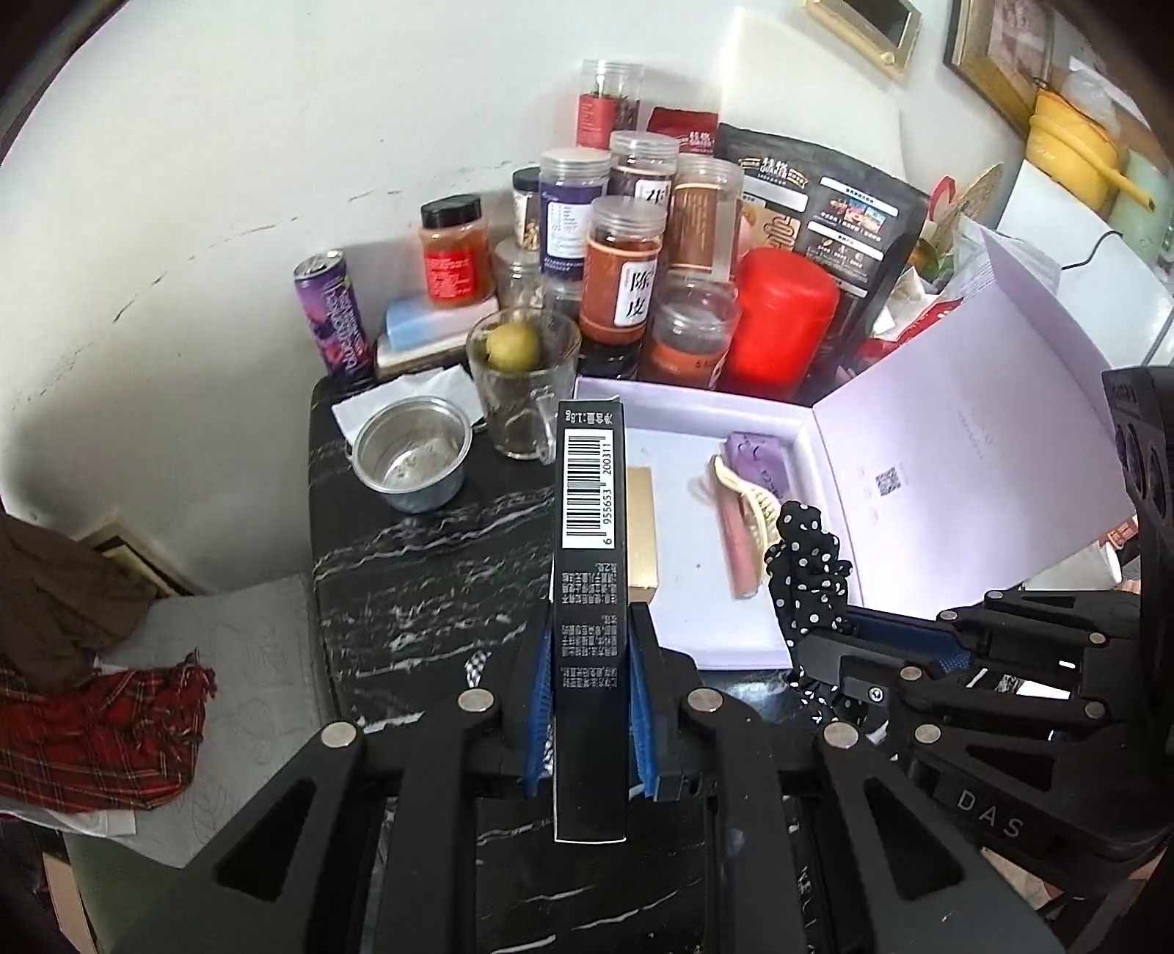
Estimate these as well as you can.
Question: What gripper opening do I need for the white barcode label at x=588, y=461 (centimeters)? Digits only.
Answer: 1.2

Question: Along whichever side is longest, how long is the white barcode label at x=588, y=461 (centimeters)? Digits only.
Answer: 3.1

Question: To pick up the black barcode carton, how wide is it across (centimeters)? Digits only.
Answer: 1.7

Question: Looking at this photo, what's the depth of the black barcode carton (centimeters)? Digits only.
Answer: 10.3

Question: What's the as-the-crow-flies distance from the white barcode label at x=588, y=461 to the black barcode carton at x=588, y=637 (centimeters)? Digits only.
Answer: 4.4

